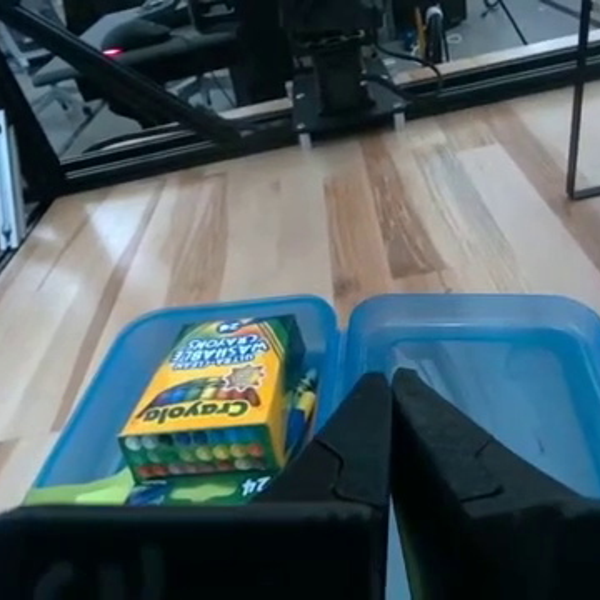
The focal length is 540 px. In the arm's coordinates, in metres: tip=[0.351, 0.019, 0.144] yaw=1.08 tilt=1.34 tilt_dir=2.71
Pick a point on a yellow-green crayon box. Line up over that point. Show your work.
Yellow-green crayon box: at (205, 424)
Where the gripper would land: below the picture
Offset right in the picture ~ -0.086 m
Offset up in the picture ~ 0.085 m
Picture right, in the arm's axes = (cos(yaw), sin(yaw)) = (cos(1.08), sin(1.08)) = (0.471, 0.882)
Picture up, in the arm's axes = (-sin(yaw), cos(yaw)) = (-0.882, 0.471)
Move = offset right * picture right + offset up * picture up = -0.086 * (0.471, 0.882) + 0.085 * (-0.882, 0.471) = (-0.115, -0.036) m
Target = tip + move = (0.351, 0.019) + (-0.115, -0.036) = (0.236, -0.017) m
Length of the move = sqrt((-0.115)**2 + (-0.036)**2) = 0.121 m
Already lined up (within 0.02 m)? 0.121 >= 0.02, so no
